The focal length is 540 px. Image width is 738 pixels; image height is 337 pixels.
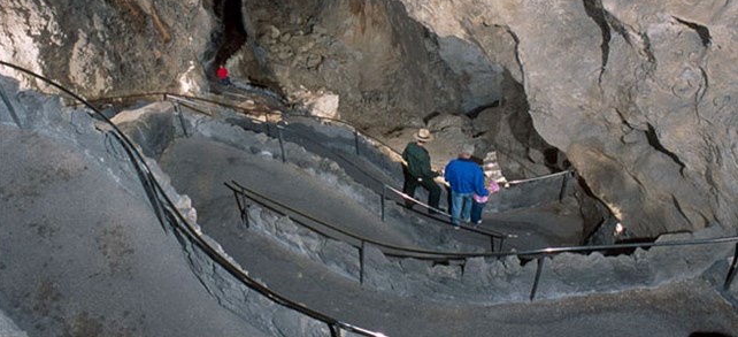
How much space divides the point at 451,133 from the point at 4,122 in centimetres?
1400

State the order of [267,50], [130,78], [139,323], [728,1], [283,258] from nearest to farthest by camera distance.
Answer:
1. [139,323]
2. [728,1]
3. [283,258]
4. [130,78]
5. [267,50]

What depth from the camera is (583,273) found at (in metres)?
6.36

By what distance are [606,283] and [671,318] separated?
734mm

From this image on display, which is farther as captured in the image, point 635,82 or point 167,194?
point 635,82

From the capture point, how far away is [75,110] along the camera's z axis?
5.87 metres

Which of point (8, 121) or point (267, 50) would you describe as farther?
point (267, 50)

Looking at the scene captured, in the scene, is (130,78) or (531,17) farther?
(130,78)

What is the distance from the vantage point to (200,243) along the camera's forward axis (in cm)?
493

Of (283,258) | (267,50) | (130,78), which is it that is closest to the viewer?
(283,258)

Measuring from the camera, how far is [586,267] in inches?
253

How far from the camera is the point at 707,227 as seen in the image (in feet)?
25.3

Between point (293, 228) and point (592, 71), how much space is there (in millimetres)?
5366

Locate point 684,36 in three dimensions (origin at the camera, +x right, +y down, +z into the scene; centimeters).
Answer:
(385, -161, 657)

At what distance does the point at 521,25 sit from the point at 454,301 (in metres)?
4.76

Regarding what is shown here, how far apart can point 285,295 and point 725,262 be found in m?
5.07

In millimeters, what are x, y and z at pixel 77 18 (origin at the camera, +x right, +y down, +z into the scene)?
(-5720, -2934, 10572)

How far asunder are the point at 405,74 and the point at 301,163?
11759 mm

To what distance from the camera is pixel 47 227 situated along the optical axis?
16.3ft

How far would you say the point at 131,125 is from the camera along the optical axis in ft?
27.3

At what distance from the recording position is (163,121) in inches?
351

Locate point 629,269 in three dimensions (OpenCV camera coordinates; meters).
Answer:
(3.05, 1.19, 6.32)

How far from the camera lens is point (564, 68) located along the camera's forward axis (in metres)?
8.79
